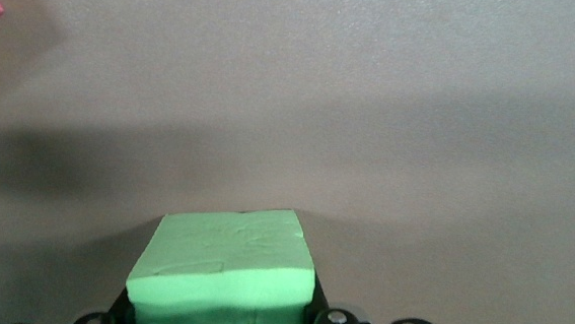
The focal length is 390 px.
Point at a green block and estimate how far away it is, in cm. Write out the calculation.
Pixel: (220, 284)
Edge pixels: (128, 294), (311, 294)
Apparent size = 311 − 128 = 183 px
Real size ≈ 5.8 cm
Distance = focal length × real size ÷ apparent size = 390 × 5.8 ÷ 183 = 12.4 cm
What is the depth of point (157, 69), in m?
0.167
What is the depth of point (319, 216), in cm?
18.1
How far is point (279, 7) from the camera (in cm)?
16.3
